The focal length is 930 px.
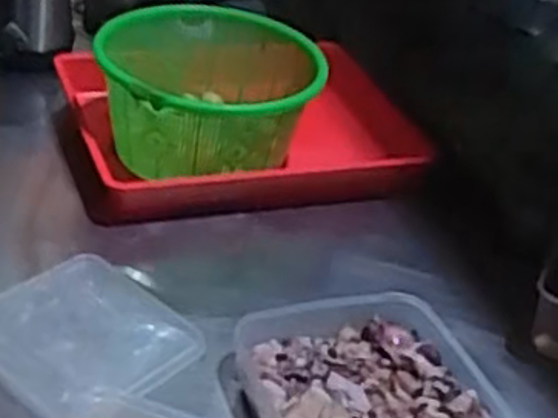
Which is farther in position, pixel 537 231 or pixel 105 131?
pixel 105 131

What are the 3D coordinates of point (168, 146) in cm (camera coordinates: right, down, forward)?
(-12.6, -7.1, 105.3)

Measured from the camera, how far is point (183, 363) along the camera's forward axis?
83.3 cm

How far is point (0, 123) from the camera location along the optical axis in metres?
1.129

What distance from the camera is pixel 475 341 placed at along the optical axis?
3.091ft

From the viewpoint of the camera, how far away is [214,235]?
1024mm

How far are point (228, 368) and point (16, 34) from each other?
56.5cm

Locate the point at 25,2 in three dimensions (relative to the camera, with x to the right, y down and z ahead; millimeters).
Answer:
(-312, -255, 1122)

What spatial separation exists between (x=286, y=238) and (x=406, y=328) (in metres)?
0.211

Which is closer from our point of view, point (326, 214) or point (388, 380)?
point (388, 380)

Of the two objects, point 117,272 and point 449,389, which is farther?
point 117,272

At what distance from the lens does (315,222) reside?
3.404 ft

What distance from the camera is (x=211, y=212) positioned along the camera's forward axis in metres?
1.019

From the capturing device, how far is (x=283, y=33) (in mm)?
1121

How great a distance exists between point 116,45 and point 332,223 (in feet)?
1.168

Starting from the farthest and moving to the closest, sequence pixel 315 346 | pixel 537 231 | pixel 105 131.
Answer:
pixel 105 131
pixel 537 231
pixel 315 346

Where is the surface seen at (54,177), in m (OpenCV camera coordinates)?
(-0.266, -0.038, 1.084)

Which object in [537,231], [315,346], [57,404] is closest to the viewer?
[57,404]

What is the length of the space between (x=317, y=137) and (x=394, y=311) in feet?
0.942

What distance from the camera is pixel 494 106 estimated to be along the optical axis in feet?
4.099

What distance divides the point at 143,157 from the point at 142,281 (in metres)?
0.209

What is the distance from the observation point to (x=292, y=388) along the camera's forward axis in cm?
76.9

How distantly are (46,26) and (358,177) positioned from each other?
0.441 meters
